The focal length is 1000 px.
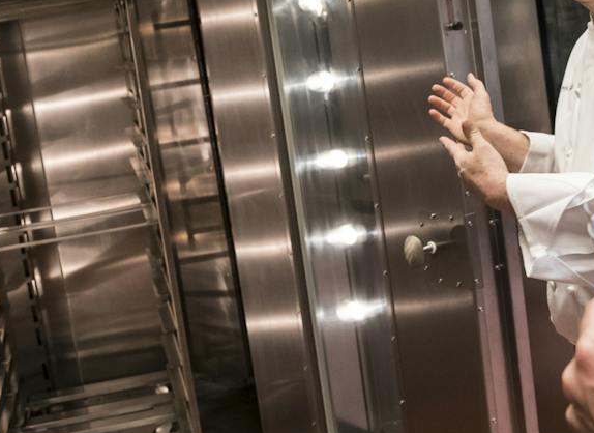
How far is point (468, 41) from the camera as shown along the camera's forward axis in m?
2.29

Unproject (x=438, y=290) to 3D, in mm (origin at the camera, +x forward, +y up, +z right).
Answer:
(2527, -184, 356)

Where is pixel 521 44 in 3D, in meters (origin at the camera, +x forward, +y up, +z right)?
(3.52, 0.61, 0.79)

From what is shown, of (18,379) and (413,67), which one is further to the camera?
(18,379)

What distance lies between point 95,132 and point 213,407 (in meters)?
1.41

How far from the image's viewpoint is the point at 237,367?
4.91 m

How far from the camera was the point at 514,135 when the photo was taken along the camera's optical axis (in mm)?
2379

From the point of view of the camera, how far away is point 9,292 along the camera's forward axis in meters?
4.62

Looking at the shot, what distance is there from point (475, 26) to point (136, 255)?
2744mm

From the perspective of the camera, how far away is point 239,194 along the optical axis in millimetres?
3340

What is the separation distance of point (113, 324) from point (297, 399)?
1.73 meters

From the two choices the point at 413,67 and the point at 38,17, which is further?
the point at 38,17

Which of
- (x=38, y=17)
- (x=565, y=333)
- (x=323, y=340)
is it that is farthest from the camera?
(x=38, y=17)

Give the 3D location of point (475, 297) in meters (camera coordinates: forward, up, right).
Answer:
(2.38, -0.19, 0.42)

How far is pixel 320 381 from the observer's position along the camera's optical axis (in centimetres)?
315

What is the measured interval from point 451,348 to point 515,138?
0.55 m

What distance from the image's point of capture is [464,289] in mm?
2420

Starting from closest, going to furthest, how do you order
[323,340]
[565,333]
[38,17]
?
[565,333]
[323,340]
[38,17]

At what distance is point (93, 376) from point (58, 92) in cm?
135

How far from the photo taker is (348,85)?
2.79 m

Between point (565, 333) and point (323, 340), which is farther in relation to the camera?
point (323, 340)

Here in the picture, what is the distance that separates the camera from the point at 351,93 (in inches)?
109

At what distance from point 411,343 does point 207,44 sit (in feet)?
4.17
